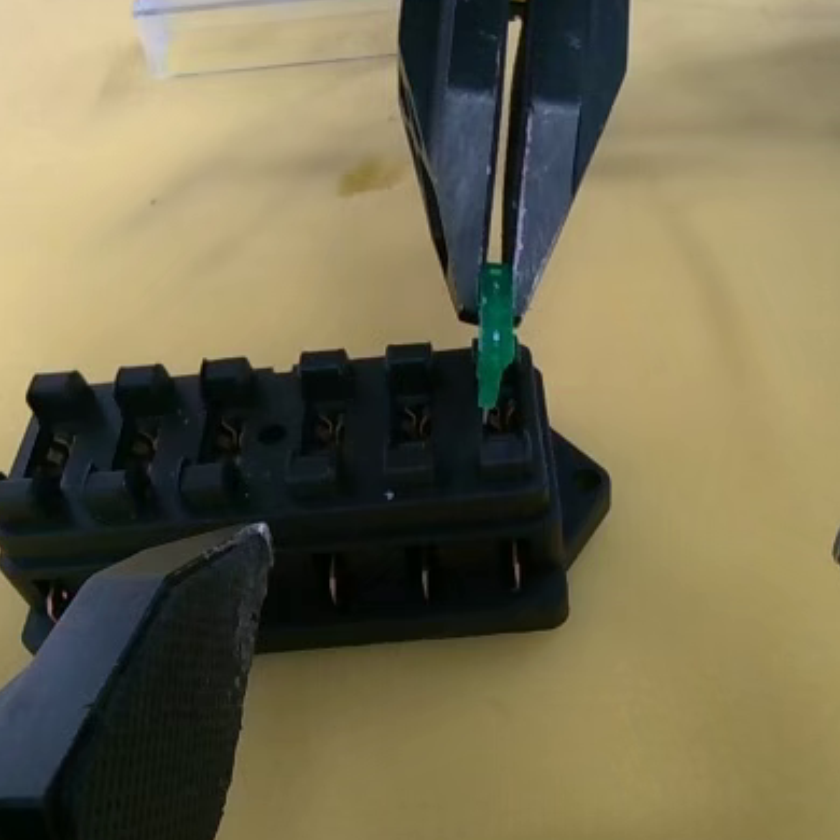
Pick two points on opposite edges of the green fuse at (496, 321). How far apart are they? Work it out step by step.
Physical size ~ 2.4 cm
Opposite edges: (496, 263), (496, 406)
Size in pixels = 406 - 263 = 143 px
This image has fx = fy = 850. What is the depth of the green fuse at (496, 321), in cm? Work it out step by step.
Depth = focal length * physical size / size in pixels = 850 * 2.4 / 143 = 14.3 cm
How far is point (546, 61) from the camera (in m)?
0.125
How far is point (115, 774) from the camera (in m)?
0.063
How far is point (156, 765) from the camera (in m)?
0.070
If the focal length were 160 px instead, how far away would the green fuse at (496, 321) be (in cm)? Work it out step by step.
Depth = focal length * physical size / size in pixels = 160 * 2.4 / 143 = 2.7 cm
